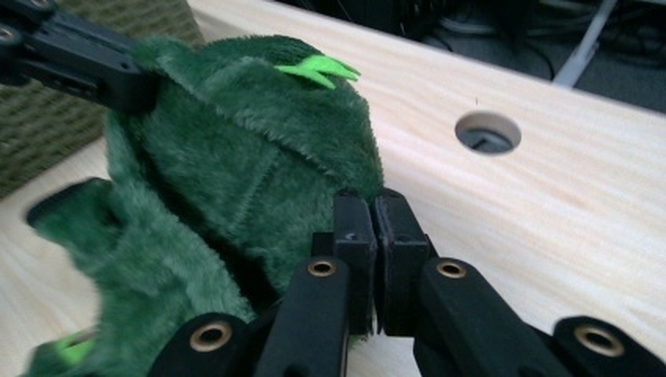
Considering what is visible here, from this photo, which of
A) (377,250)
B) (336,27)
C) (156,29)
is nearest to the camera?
(377,250)

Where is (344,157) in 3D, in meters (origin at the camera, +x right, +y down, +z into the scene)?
(0.004, -0.009, 0.102)

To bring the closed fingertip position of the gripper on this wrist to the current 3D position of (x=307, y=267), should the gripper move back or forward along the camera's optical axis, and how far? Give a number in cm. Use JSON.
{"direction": "back", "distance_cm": 4.4}

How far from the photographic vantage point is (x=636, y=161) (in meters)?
0.238

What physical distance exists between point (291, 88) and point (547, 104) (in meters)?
0.252

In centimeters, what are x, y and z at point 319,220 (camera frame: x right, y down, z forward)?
(-0.4, 1.1, 11.2)

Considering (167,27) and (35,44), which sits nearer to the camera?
(35,44)

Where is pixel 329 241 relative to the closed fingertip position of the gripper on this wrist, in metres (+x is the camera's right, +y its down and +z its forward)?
(-0.010, 0.007, -0.028)

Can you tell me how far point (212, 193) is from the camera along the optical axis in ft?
0.486

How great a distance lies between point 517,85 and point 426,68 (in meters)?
0.083

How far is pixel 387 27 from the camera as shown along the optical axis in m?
1.322

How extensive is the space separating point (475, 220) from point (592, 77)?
1.457 meters

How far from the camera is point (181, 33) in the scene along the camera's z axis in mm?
332

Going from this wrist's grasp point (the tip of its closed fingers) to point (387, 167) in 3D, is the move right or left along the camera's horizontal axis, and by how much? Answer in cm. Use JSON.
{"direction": "right", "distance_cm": 3.3}

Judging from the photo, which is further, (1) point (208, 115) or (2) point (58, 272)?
(2) point (58, 272)

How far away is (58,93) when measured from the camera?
280 millimetres

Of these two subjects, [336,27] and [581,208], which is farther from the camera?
[336,27]

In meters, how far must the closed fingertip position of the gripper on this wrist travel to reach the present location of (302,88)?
0.050

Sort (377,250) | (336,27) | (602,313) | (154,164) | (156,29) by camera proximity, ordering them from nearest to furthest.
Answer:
(377,250)
(154,164)
(602,313)
(156,29)
(336,27)

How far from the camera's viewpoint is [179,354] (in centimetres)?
5.0

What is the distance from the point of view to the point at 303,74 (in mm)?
129

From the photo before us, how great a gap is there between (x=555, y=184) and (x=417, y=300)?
0.695 feet

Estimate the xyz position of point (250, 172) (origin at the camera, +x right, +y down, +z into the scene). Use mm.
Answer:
(-33, -6, 136)

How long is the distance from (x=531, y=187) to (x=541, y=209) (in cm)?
1.8

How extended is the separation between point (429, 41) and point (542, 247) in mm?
1563

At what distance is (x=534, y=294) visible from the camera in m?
0.192

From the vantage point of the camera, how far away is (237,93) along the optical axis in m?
0.122
